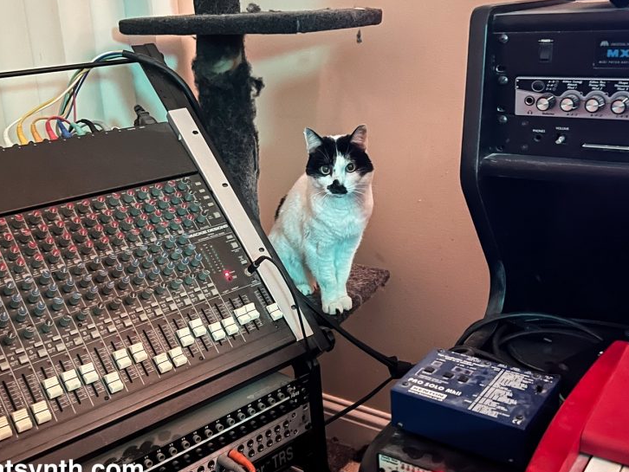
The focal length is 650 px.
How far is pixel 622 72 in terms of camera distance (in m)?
0.64

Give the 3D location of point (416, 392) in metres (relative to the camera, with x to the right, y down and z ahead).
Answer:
(0.10, 0.16, 0.66)

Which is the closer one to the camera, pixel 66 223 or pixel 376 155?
pixel 66 223

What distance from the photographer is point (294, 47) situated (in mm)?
1408

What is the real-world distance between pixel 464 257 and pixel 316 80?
1.61ft

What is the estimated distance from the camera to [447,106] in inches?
49.4

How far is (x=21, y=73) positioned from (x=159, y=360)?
0.50 m

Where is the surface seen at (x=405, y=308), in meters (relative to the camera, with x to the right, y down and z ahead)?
(0.20, 0.16, 1.45)

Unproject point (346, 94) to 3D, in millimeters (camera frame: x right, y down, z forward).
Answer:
(67, -299, 1378)

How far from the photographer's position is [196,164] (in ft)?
3.10

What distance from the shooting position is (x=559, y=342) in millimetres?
831

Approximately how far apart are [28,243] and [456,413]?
1.74ft

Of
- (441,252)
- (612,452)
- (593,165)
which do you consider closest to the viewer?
(612,452)

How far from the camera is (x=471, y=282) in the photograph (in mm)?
1341

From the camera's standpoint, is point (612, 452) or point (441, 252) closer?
point (612, 452)

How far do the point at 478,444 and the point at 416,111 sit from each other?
2.64ft

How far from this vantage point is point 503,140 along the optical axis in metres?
0.73

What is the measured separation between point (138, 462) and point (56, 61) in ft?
2.64

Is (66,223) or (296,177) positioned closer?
(66,223)

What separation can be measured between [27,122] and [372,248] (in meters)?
0.74

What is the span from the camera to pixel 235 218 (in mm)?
915

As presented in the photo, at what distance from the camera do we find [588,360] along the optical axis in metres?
0.79

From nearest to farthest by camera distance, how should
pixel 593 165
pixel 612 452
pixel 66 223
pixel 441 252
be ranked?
pixel 612 452 → pixel 593 165 → pixel 66 223 → pixel 441 252
